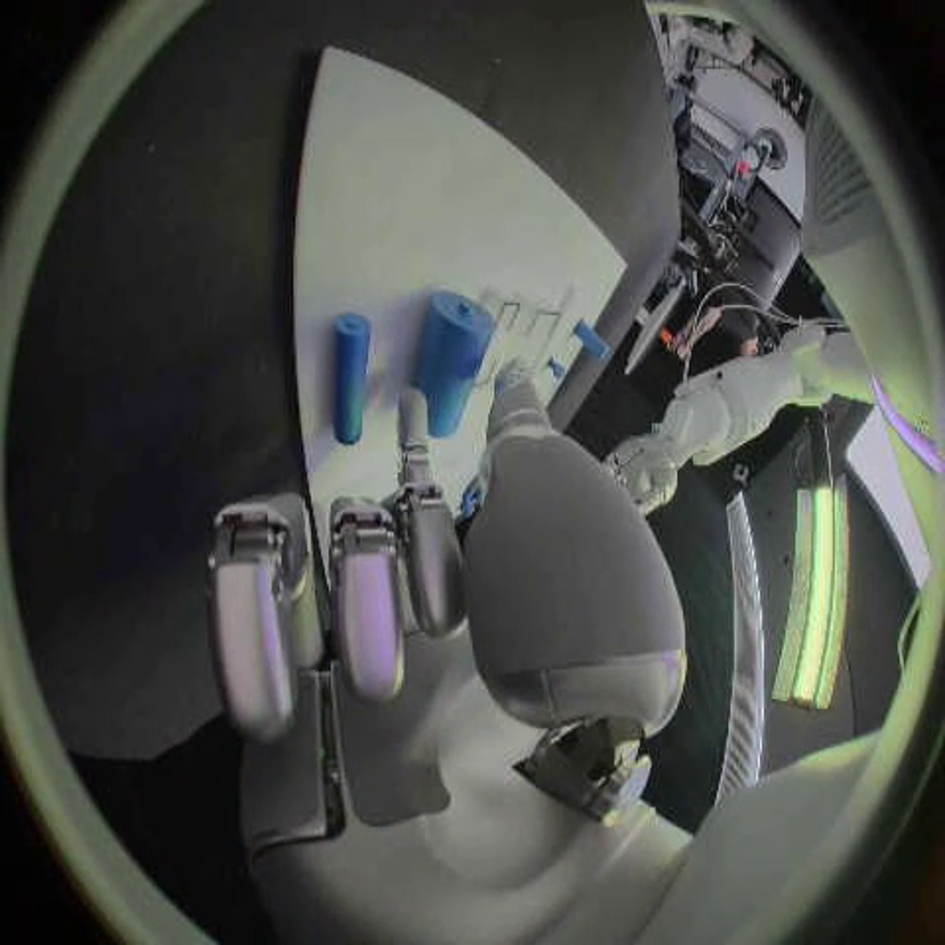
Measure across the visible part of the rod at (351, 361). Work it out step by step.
Actual size ≈ 4.8 cm
Edges: (351, 314), (351, 443)
Size in the image = 443 − 314 = 129 px
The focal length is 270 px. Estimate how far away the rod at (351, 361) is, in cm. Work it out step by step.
Distance from the camera = focal length × actual size / size in the image = 270 × 4.8 / 129 = 10.0 cm
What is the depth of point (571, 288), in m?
0.217
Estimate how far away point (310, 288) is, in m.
0.078
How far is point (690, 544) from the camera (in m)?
1.638
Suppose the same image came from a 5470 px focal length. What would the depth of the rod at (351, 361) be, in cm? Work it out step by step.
Distance from the camera = focal length × actual size / size in the image = 5470 × 4.8 / 129 = 203.5 cm
